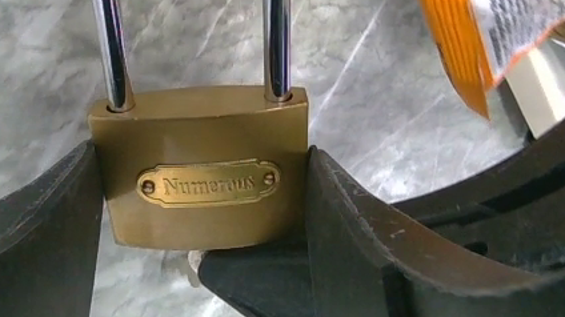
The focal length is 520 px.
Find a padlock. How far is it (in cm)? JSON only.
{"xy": [204, 164], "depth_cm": 13.7}
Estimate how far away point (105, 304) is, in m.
0.20
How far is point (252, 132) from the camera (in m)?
0.13
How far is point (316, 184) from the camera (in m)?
0.13
